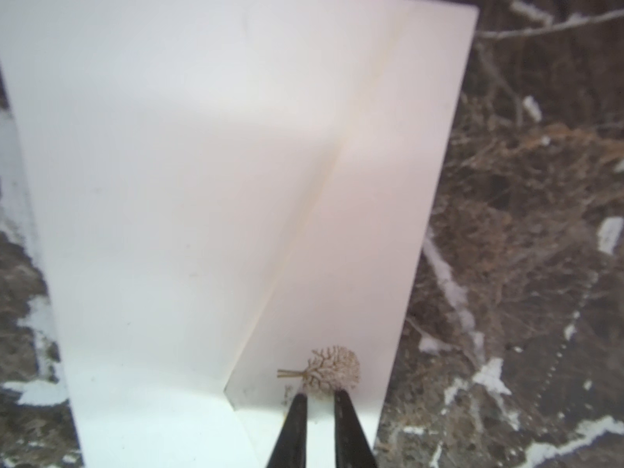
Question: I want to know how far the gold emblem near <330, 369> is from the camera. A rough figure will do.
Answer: 4 inches.

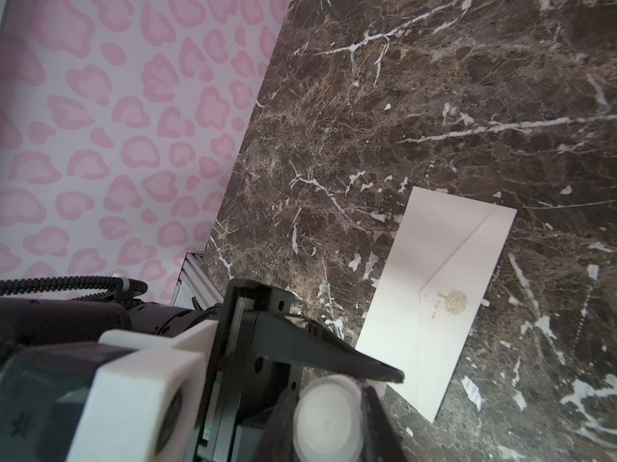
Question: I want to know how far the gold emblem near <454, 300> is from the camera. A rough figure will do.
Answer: 10 inches.

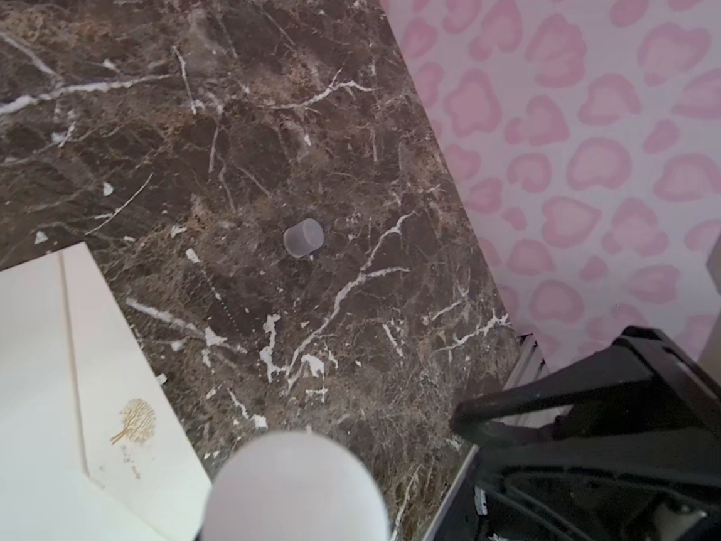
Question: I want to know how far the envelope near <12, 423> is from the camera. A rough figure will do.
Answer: 7 inches.

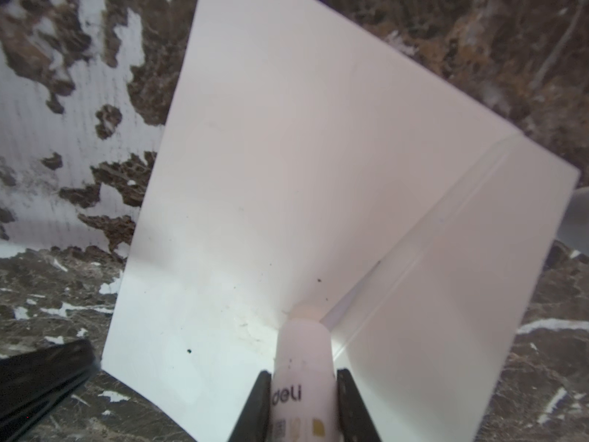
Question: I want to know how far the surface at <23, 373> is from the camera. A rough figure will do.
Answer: 3 inches.

